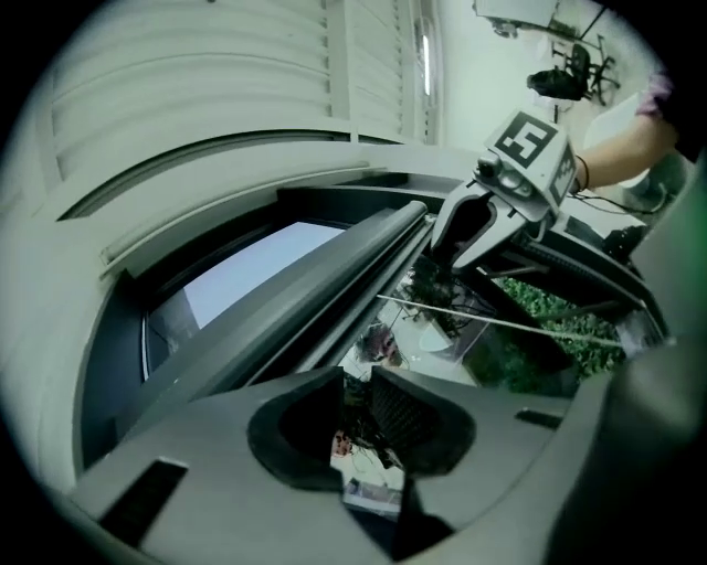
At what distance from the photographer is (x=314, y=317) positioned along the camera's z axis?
166mm

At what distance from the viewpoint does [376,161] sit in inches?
45.34

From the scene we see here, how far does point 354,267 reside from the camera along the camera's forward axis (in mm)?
210

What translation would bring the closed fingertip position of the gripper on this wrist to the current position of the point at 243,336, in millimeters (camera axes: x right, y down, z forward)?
(-113, -4, 25)

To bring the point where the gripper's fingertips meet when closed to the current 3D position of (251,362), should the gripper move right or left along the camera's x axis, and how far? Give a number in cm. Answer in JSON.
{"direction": "left", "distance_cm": 9.6}

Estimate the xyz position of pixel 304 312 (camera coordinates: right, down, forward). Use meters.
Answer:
(-0.052, 0.030, 0.160)

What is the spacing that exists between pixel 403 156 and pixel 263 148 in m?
0.940

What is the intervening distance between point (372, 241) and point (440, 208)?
280 mm

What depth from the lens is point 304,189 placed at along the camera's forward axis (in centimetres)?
63.9

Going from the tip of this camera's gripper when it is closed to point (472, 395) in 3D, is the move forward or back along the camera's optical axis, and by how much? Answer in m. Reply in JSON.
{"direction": "back", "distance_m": 0.061}

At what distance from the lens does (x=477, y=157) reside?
77.2cm

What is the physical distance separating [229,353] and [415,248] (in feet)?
1.013

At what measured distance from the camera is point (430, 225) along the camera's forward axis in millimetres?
359

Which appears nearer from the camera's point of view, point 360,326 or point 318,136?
point 360,326

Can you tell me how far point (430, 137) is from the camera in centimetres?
277.7

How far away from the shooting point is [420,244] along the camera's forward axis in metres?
0.306

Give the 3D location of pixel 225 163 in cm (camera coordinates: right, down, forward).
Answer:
(-54.6, -50.2, 50.2)

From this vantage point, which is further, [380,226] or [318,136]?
[318,136]

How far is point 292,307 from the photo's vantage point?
0.519 feet

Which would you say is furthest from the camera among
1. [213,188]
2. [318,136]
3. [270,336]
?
[318,136]

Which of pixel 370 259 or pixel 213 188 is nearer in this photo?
pixel 370 259

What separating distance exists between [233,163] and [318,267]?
75.7cm

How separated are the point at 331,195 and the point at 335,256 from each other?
468mm

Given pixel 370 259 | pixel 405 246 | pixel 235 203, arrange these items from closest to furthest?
pixel 370 259 → pixel 405 246 → pixel 235 203

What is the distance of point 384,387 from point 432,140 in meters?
4.490

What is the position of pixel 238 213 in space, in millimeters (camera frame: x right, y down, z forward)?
(-549, -325, 647)

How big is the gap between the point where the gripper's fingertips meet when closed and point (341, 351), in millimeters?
53
